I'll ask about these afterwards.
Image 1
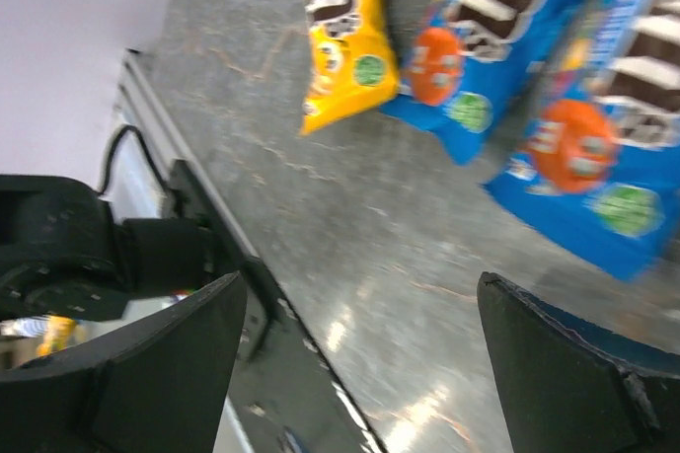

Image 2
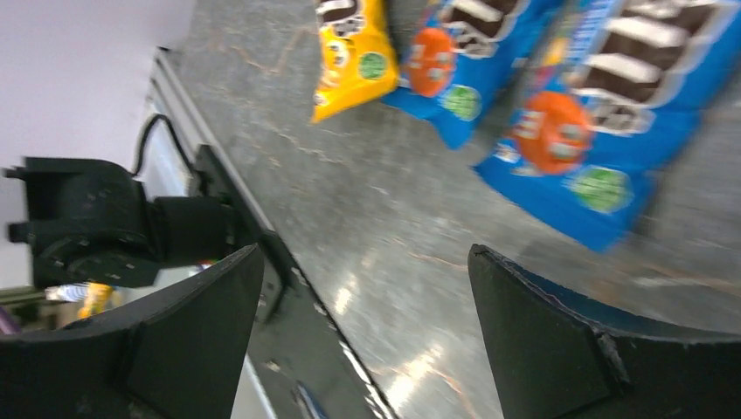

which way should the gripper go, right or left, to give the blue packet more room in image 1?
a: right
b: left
b
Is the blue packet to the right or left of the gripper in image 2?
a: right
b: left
a
